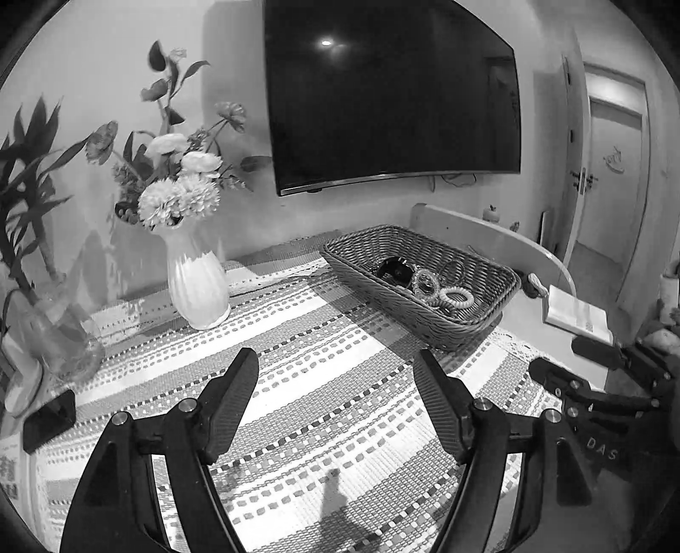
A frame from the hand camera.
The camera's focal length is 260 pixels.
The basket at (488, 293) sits 36.2 cm from the camera.
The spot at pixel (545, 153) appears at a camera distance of 120.4 cm.
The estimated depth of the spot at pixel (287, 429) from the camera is 22.6 cm.
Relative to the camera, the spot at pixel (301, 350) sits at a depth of 32.2 cm.
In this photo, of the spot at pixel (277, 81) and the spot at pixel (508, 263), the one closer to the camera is the spot at pixel (277, 81).
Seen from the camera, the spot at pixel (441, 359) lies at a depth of 29.0 cm.
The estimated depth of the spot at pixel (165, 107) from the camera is 26.8 cm.
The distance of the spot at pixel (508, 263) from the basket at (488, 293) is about 14.3 cm.
